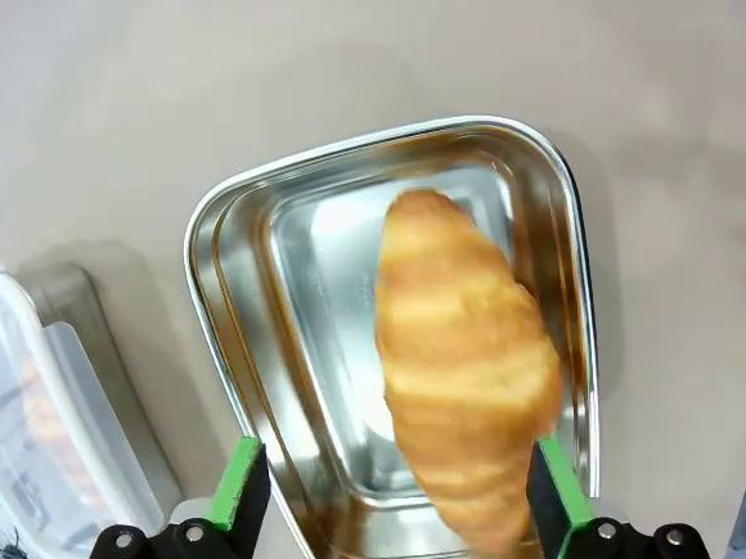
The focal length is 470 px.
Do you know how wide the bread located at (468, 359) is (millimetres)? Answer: That'd be about 60 mm.
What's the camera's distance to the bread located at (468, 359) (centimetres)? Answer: Roughly 15.0 cm.
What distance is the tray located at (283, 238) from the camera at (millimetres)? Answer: I'd estimate 189 mm.
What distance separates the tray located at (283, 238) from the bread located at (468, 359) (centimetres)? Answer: About 9.3 cm apart.
